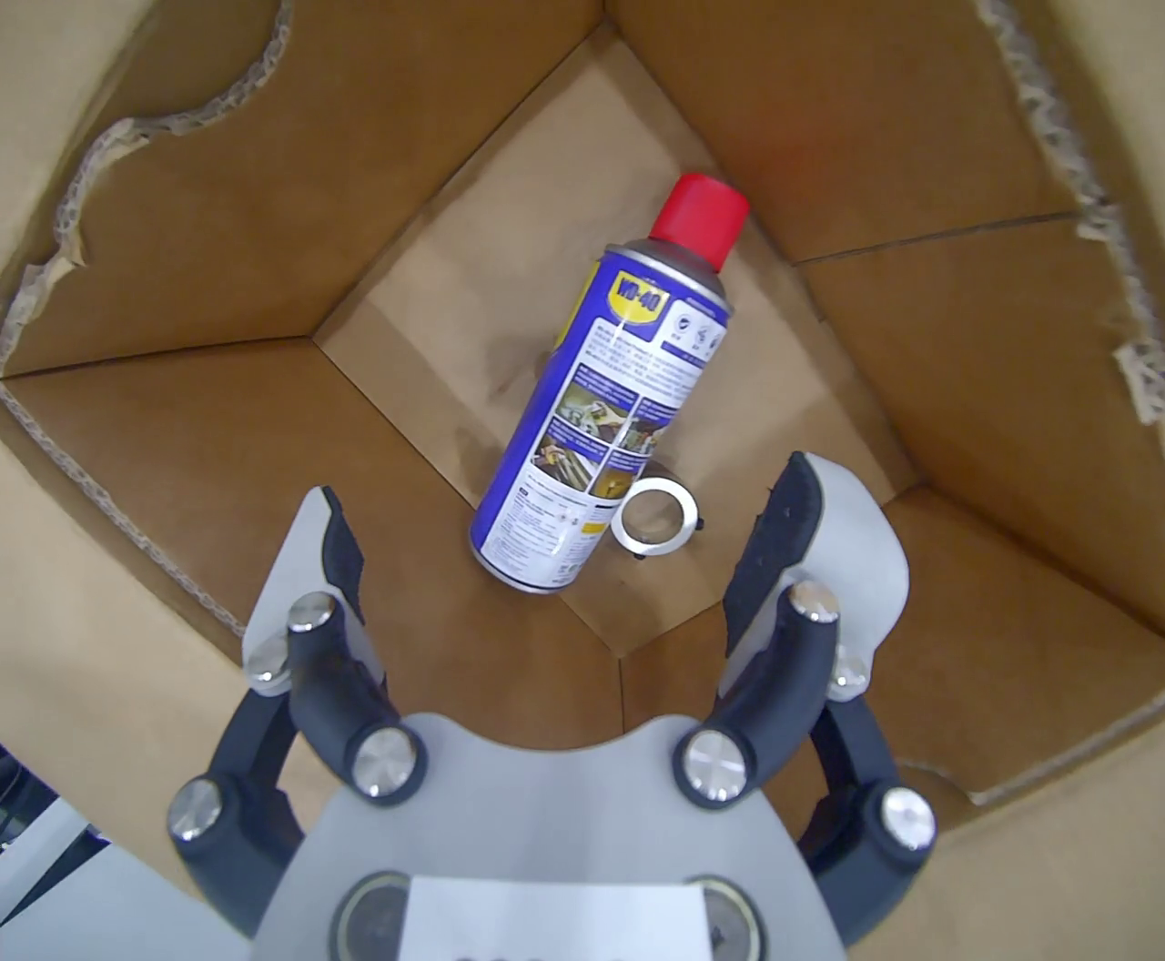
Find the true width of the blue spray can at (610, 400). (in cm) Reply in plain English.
From the image, the width of the blue spray can at (610, 400) is estimated at 6.0cm.
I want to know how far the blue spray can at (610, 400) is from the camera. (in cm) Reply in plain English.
The camera sees the blue spray can at (610, 400) at a depth of 17.8cm.
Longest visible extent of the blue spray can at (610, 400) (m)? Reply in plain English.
The span of the blue spray can at (610, 400) along its longest direction is 0.196m.
